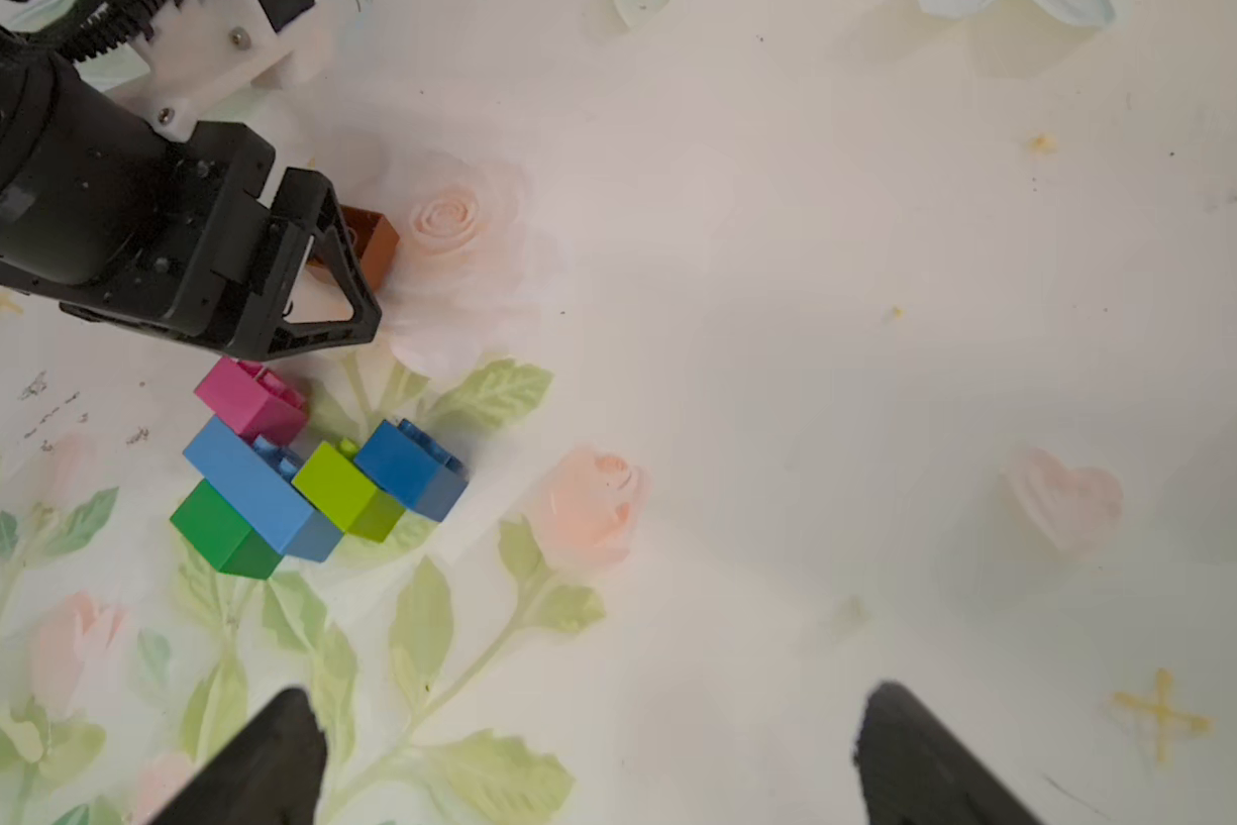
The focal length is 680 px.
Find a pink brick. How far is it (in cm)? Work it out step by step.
Pixel: (250, 398)
Endpoints: (213, 366), (296, 436)
Size in pixels = √((296 − 213)² + (436 − 366)²) = 109 px
Physical size ≈ 4.5 cm
Distance from the camera = focal length × physical size ÷ size in pixels = 680 × 4.5 ÷ 109 = 28.1 cm
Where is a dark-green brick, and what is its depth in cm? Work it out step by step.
Pixel: (223, 534)
Endpoints: (186, 499), (264, 579)
Size in pixels = √((264 − 186)² + (579 − 499)²) = 112 px
Physical size ≈ 4.3 cm
Distance from the camera = focal length × physical size ÷ size in pixels = 680 × 4.3 ÷ 112 = 26.1 cm
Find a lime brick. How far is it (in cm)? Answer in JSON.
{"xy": [349, 494], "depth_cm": 25.9}
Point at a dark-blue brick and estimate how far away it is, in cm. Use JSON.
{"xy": [412, 469], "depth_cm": 26.1}
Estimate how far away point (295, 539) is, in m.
0.256
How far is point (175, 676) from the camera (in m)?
0.277
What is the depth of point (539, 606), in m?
0.267
